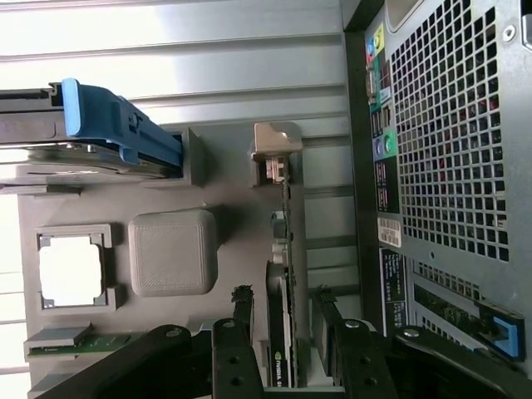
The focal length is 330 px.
(1) What's the actual width across the rounded grey block?
Solution: about 3.0cm
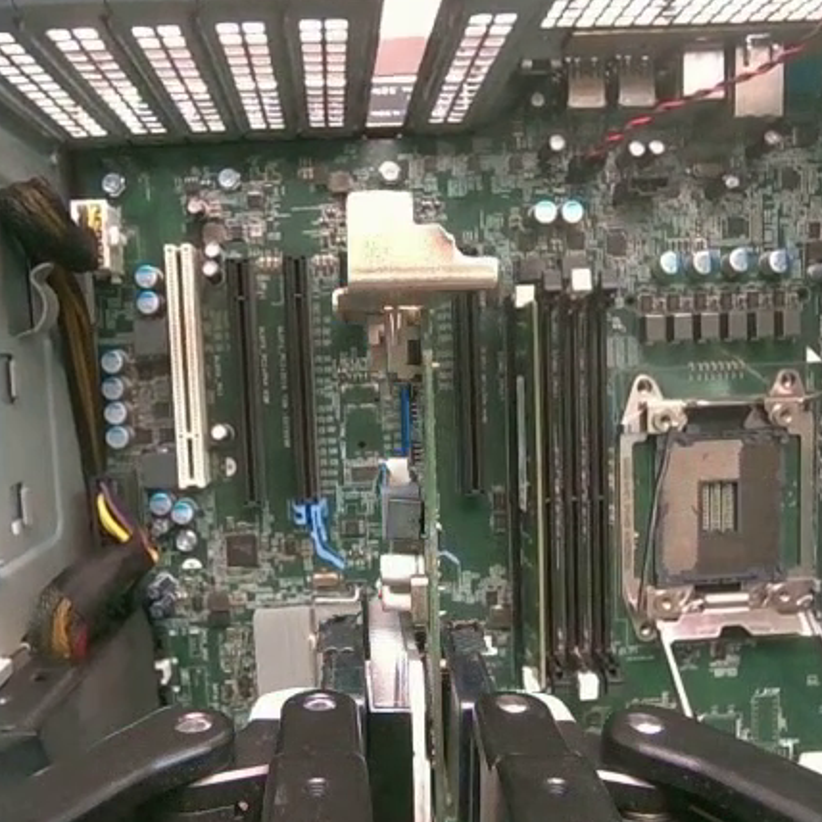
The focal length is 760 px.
(2) What's the actual width across the CPU socket?
Solution: about 7.7cm
